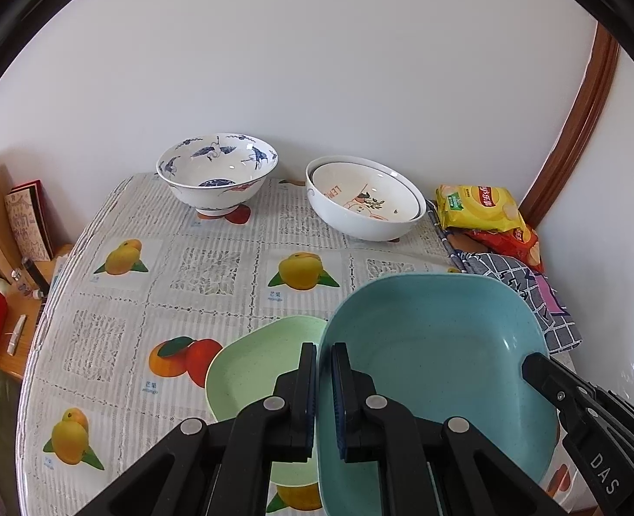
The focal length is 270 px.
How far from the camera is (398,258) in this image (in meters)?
0.39

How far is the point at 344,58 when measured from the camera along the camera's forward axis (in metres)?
0.35

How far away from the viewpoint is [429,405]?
0.12 m

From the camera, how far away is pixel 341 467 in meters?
0.09

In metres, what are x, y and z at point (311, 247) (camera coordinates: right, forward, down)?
(-0.008, 0.370, -0.014)

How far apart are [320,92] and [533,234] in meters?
0.51

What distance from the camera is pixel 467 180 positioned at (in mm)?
537

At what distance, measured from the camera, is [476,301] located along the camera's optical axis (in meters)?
0.14

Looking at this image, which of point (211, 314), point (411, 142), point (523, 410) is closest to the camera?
point (523, 410)

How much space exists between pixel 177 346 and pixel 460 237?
0.50 meters

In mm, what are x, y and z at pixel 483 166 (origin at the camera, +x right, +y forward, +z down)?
(384, 509, -224)

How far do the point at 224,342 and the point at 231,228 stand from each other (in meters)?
0.17

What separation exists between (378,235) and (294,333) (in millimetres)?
188

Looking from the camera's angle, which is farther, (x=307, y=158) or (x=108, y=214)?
(x=307, y=158)

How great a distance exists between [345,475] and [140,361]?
0.749 feet

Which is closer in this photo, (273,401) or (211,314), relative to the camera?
(273,401)

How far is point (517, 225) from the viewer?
1.309 ft

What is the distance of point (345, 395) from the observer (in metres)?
0.08

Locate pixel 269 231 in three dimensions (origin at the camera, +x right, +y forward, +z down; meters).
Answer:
(-0.068, 0.380, -0.038)

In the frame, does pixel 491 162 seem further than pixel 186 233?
Yes

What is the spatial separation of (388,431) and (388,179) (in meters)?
0.46

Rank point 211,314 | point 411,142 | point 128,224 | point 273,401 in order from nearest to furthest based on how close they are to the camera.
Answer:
point 273,401
point 211,314
point 128,224
point 411,142

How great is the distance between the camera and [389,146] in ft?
1.57
